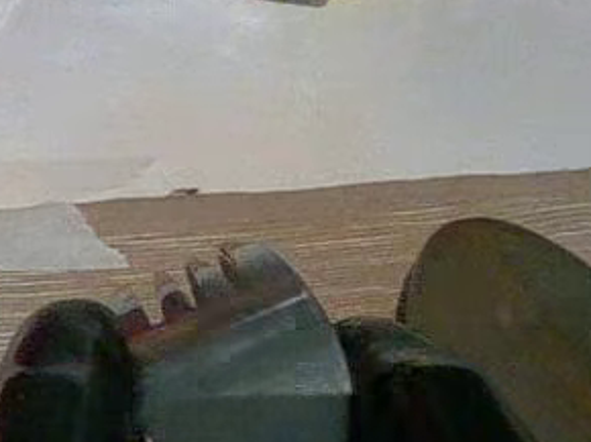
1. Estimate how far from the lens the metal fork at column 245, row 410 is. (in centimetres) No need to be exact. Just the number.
9
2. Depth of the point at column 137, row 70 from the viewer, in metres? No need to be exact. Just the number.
0.21
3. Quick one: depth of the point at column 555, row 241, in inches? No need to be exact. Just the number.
6
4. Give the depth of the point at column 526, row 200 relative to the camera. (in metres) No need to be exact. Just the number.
0.16
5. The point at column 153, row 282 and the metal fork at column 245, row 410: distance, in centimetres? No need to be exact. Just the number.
5
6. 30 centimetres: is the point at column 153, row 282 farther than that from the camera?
No
